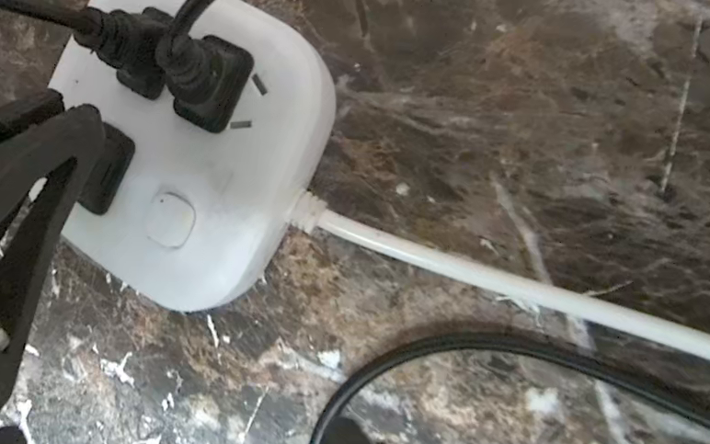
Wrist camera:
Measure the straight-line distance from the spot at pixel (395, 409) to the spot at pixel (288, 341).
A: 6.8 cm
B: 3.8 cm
B
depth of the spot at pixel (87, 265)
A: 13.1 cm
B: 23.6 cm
B
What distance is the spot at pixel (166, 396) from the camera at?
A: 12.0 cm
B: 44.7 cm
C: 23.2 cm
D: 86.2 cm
C
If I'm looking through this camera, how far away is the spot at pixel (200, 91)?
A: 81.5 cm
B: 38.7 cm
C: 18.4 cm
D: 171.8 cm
C
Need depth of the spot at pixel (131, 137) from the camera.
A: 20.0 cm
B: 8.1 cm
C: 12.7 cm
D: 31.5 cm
A
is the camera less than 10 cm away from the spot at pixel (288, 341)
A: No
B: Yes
A
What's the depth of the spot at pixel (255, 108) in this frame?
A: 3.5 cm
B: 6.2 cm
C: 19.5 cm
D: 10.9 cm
C
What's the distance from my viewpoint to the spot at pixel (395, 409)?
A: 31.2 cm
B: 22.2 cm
B
